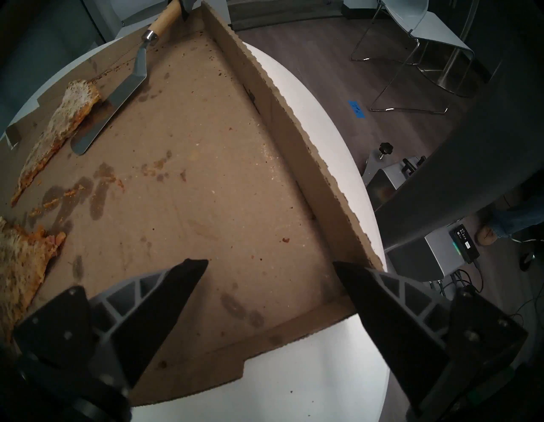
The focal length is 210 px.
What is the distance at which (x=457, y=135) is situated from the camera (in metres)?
0.191

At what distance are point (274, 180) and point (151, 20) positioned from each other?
1628mm

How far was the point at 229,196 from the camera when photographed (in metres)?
0.171

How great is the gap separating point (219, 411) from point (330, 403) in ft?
0.242

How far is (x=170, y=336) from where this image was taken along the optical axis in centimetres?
13.6

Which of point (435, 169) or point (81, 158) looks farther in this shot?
point (435, 169)

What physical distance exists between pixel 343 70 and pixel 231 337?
66.13 inches

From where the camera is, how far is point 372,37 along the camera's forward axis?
58.69 inches

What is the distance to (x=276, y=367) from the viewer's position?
0.407ft

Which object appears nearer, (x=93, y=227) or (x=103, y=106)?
(x=93, y=227)

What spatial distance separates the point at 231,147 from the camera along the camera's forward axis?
0.621ft

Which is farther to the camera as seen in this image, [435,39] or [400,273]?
[435,39]

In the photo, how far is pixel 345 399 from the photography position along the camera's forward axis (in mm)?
114

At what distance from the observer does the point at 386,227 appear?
0.394 metres

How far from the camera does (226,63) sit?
0.239 m

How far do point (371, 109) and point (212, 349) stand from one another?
1413 millimetres

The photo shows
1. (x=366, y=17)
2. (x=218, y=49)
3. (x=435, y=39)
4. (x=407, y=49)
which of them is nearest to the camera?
(x=218, y=49)

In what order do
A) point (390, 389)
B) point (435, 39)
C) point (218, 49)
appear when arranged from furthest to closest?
point (435, 39) > point (390, 389) > point (218, 49)

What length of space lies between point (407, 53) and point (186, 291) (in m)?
2.193

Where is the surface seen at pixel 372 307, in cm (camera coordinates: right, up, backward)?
(4.1, -4.0, -7.9)

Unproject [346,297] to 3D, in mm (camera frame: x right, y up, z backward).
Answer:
(50, -57, -131)

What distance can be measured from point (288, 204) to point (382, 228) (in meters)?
0.330

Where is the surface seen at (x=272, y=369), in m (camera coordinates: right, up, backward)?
(0.002, -0.104, -0.124)
